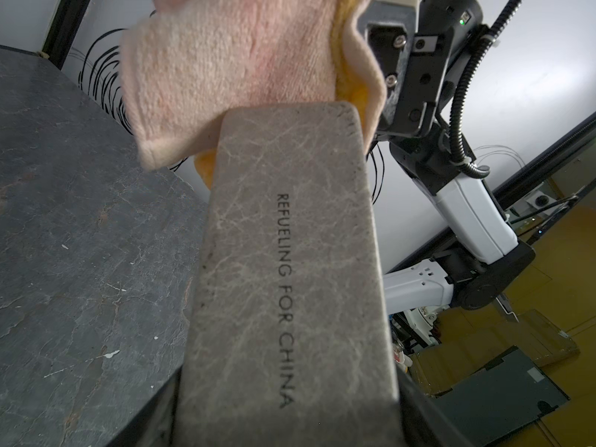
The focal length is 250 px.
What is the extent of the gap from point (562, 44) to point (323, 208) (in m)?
0.78

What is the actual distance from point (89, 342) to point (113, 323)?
3.2 cm

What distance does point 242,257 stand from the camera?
93 mm

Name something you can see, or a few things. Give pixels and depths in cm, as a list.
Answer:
- eyeglass case (290, 294): 8.5 cm

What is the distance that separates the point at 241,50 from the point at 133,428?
0.13m

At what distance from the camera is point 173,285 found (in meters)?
0.41

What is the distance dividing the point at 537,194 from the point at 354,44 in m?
0.75

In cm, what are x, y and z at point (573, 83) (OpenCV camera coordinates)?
(59.9, -28.6, 56.8)

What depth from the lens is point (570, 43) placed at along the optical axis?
1.787ft

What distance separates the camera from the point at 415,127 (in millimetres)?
177

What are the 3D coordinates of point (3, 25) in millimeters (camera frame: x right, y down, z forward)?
(-585, -370, 478)

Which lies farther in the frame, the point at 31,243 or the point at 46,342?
the point at 31,243

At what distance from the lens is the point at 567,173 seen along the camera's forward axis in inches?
23.90

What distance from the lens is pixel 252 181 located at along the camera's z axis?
0.349 feet

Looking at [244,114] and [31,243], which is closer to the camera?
[244,114]

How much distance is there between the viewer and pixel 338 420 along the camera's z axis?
7.0 centimetres

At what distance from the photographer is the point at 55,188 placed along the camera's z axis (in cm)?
36.3

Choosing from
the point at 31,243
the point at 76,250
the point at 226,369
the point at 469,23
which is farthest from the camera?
the point at 76,250
